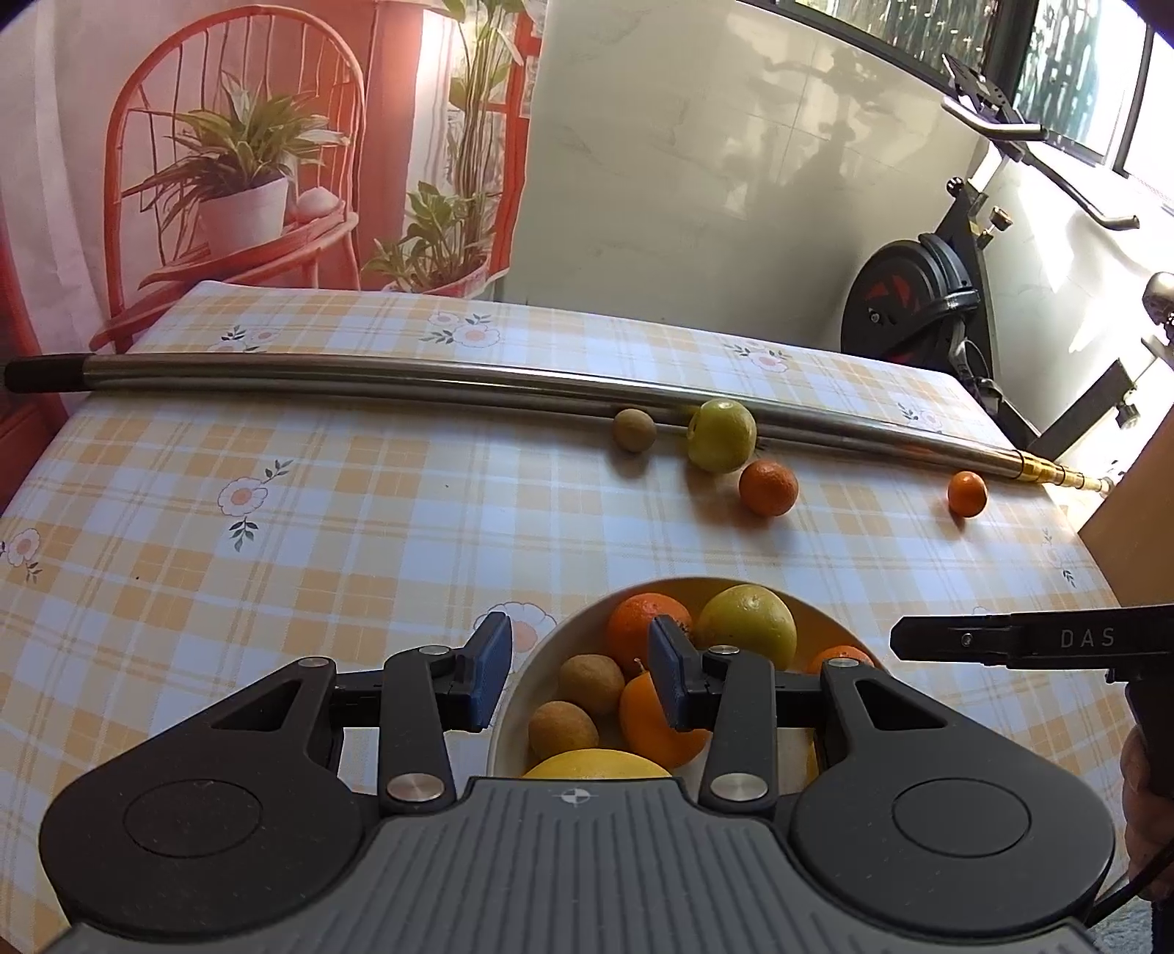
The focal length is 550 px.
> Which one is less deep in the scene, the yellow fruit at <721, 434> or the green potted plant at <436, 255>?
the yellow fruit
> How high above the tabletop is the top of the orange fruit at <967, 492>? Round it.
0.03 m
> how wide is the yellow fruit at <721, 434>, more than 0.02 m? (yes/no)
yes
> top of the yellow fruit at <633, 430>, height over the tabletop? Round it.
0.02 m
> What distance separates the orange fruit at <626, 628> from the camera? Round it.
0.22 m
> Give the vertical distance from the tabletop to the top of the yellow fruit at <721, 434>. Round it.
0.04 m
